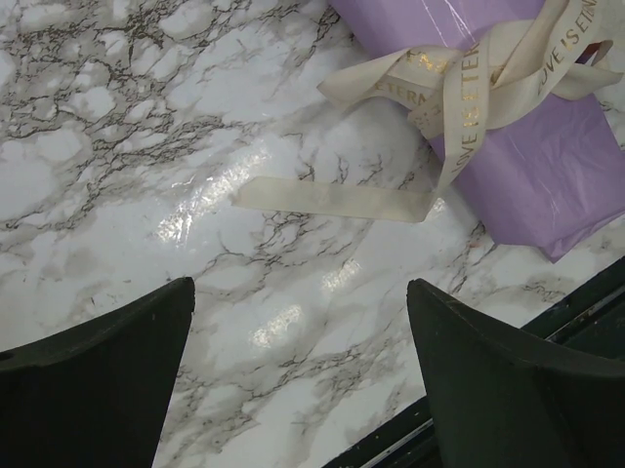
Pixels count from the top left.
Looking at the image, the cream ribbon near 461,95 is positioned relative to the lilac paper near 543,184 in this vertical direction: up.
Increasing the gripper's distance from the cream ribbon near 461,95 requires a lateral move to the left.
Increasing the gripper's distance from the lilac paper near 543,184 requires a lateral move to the left.
